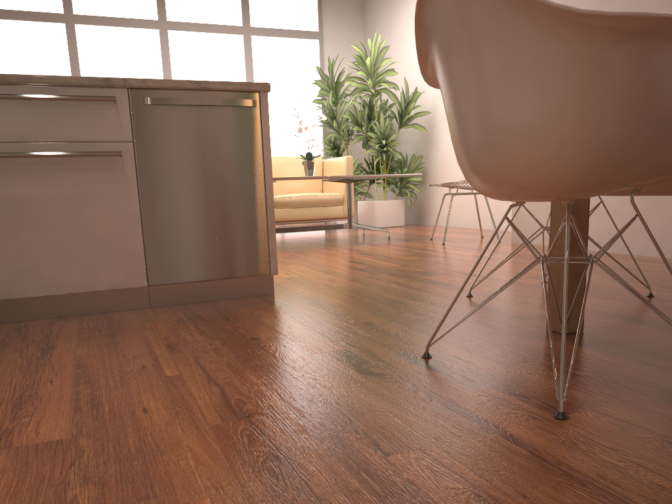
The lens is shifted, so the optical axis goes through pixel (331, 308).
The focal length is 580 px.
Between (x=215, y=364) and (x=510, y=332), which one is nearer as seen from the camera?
(x=215, y=364)

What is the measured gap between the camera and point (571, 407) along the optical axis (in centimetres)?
118

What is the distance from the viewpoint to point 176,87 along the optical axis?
2.28 metres

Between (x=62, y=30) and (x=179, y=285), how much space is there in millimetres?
5586

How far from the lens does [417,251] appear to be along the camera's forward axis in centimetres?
410

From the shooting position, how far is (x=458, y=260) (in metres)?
3.52

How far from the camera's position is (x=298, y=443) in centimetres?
106

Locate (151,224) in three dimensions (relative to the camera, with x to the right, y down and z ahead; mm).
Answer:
(-724, -339, 2334)

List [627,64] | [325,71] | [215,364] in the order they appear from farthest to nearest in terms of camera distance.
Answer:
[325,71]
[215,364]
[627,64]

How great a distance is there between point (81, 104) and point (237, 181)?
646 mm

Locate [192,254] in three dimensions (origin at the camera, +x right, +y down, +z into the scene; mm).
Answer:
(-579, -225, 2411)

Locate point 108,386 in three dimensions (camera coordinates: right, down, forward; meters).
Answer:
(-0.55, 0.19, 1.42)

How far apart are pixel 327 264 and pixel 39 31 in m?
5.11

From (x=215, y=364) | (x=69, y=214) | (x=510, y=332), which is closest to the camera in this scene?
(x=215, y=364)

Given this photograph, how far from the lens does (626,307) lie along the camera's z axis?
2070 millimetres

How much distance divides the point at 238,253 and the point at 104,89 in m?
0.80

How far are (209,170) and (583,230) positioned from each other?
1.46 m

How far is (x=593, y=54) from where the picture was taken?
1.02 meters

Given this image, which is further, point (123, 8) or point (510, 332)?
point (123, 8)

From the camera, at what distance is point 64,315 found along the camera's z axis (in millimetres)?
2283

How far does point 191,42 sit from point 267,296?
5.66 m

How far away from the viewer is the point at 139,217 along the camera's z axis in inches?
91.1
